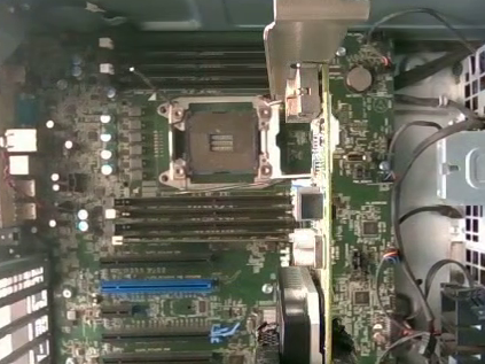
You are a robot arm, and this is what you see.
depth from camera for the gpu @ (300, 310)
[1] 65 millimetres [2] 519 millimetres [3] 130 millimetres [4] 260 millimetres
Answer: [3] 130 millimetres
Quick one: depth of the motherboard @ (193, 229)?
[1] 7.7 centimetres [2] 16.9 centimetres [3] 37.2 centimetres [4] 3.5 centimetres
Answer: [3] 37.2 centimetres
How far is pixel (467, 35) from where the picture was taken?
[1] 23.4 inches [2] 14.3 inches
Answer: [2] 14.3 inches
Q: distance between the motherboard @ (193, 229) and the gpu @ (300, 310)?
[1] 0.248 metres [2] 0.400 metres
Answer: [1] 0.248 metres
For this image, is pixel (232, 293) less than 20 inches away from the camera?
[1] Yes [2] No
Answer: [1] Yes
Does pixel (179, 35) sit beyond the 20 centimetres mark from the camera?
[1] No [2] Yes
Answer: [2] Yes
